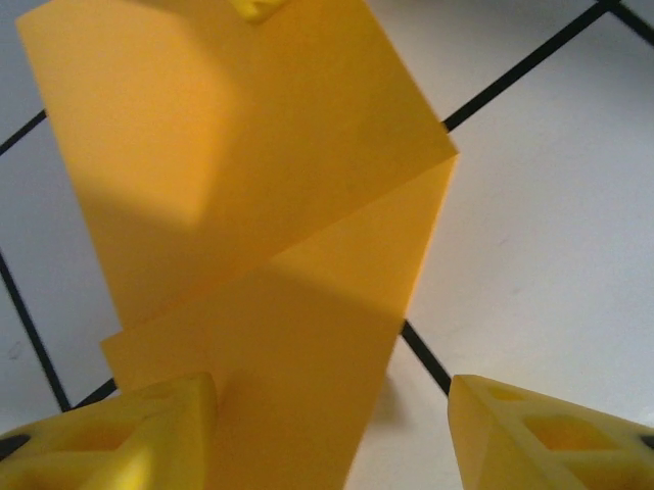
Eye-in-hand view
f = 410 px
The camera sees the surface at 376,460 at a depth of 10.4 cm.
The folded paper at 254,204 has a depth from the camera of 11.9 cm.
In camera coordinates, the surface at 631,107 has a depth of 10.6 cm.
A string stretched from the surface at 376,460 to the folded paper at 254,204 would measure 7.7 cm.
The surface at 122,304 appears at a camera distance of 12.5 cm.
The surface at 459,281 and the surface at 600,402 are 4.3 cm apart.
